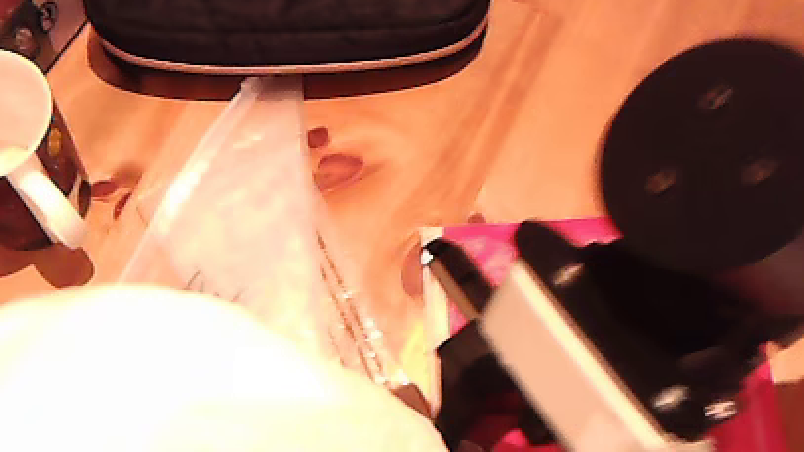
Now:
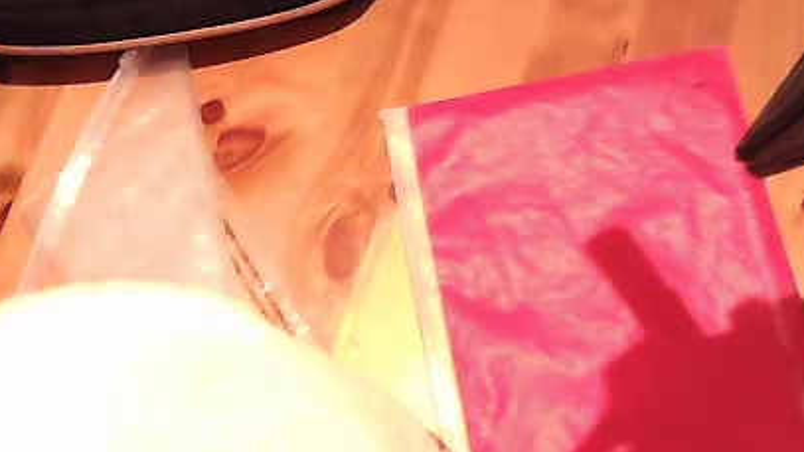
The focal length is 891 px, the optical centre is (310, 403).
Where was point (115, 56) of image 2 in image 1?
[238, 80]
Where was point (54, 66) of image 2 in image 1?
[182, 82]
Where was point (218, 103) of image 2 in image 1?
[324, 131]
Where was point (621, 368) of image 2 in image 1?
hidden
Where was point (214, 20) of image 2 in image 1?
[332, 58]
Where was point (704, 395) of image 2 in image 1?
[733, 437]
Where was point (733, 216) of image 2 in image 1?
hidden
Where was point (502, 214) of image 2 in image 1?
hidden
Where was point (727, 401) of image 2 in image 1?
[754, 445]
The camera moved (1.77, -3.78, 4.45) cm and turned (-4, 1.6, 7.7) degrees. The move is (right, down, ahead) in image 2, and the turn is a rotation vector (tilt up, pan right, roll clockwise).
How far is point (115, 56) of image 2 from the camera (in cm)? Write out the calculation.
In image 1: (238, 80)
Lens distortion: small
Corrected for the turn = (238, 80) rotated by (4, -1.6, -7.7) degrees = (162, 21)
Disparity in x = 162 − 115 = 47 px
Pixels from centre = 162 − 310 = -148 px
Depth = (focal length × move right − pixels from centre × move ahead) / disparity = (891 × 1.77 − (-148) × 4.45) / 47 = (1577.07 − (-658.6)) / 47 = 2235.67 / 47 = 47.6 cm
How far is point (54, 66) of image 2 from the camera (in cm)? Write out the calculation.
In image 1: (182, 82)
Lens distortion: small
Corrected for the turn = (182, 82) rotated by (4, -1.6, -7.7) degrees = (105, 31)
Disparity in x = 105 − 54 = 51 px
Pixels from centre = 105 − 310 = -205 px
Depth = (focal length × move right − pixels from centre × move ahead) / disparity = (891 × 1.77 − (-205) × 4.45) / 51 = (1577.07 − (-912.25)) / 51 = 2489.32 / 51 = 48.8 cm
